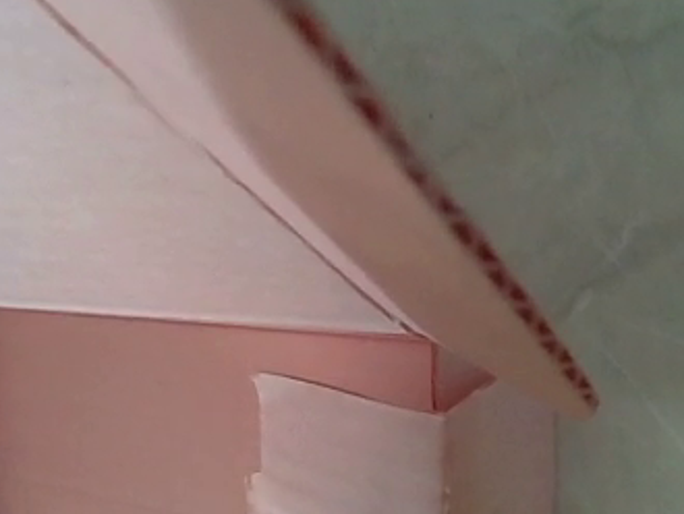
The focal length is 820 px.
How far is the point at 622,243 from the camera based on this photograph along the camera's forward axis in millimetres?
120

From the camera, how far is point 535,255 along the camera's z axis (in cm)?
12.8

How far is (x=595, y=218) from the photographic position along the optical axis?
0.402 ft

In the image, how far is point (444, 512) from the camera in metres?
0.092

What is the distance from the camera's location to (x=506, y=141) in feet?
0.427

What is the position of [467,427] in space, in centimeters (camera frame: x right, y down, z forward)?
(1.5, 2.1, 9.6)

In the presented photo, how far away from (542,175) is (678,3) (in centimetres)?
3.2

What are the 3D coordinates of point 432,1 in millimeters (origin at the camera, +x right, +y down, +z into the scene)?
(15, -42, 136)

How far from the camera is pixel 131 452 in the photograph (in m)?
0.175

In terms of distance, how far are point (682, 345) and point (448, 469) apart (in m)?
0.046

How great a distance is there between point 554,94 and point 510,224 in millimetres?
21

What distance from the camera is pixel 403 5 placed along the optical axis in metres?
0.139

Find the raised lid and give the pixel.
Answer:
[79,117]

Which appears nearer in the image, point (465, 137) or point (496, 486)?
point (496, 486)

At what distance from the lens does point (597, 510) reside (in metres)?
0.125

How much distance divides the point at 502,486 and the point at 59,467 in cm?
12.0
